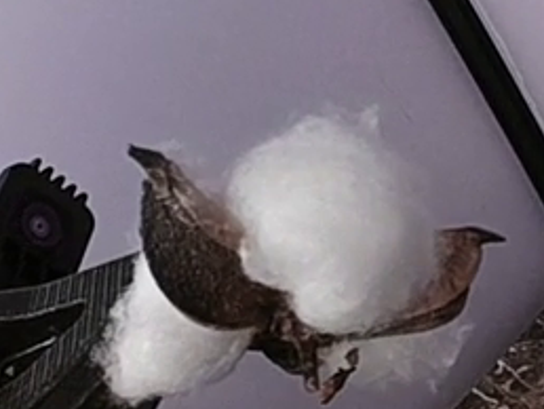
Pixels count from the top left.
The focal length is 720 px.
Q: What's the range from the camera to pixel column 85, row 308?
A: ~13.5 centimeters
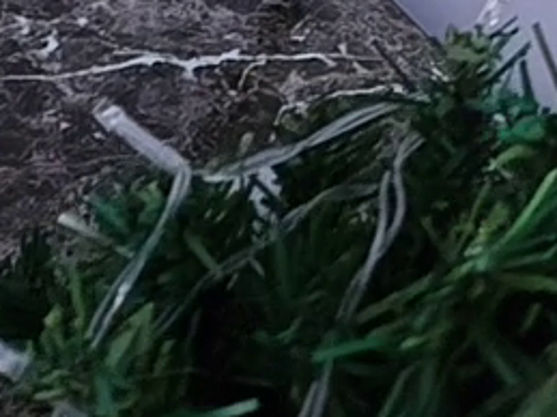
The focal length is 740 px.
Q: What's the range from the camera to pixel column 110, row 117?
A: ~41.8 centimeters
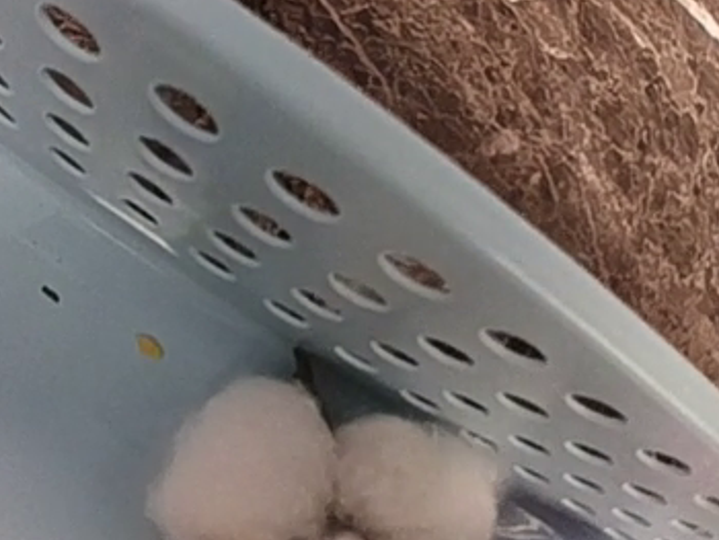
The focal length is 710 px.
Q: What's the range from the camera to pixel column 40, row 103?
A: ~9.0 centimeters
